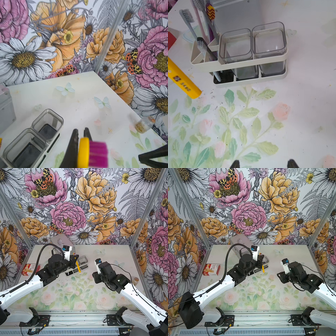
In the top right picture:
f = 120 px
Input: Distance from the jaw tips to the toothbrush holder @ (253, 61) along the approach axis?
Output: 21.0 cm.
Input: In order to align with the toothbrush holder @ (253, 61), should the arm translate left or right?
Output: Left.
